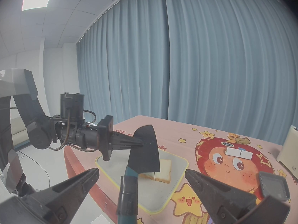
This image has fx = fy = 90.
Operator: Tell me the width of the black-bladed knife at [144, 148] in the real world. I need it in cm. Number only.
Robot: 6.1
